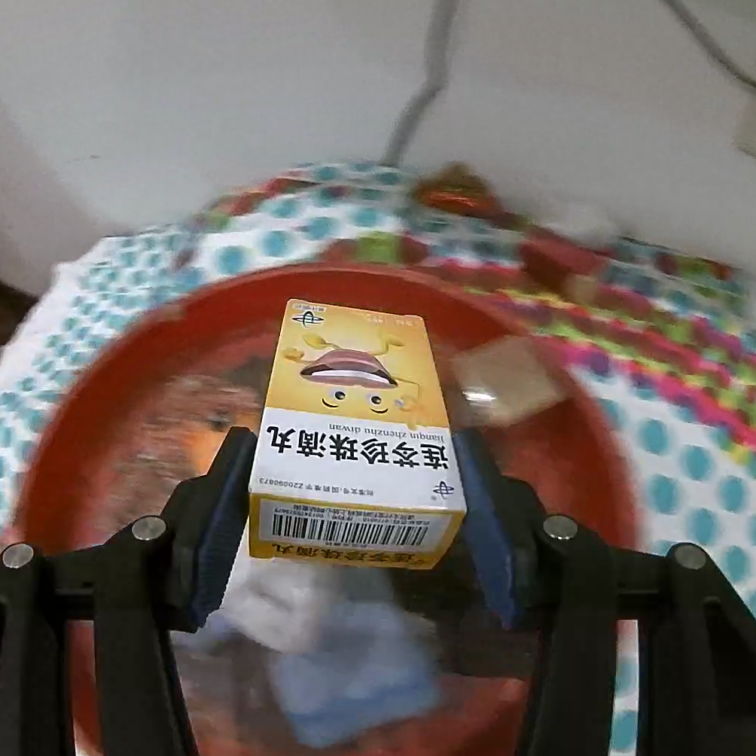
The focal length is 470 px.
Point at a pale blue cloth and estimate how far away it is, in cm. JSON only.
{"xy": [358, 675], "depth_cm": 14.7}
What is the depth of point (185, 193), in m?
0.549
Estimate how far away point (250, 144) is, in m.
0.452
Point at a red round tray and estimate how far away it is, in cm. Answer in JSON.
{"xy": [86, 382], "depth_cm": 25.2}
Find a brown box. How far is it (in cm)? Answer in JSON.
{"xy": [508, 385], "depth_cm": 22.1}
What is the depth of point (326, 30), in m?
0.330
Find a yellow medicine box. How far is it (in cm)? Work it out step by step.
Location: (358, 427)
Edge pixels: (260, 427), (452, 444)
Size in the image = sqrt((452 - 260)^2 + (444 - 427)^2) = 193 px
Real size ≈ 4.8 cm
Depth = focal length * real size / size in the image = 470 * 4.8 / 193 = 11.7 cm
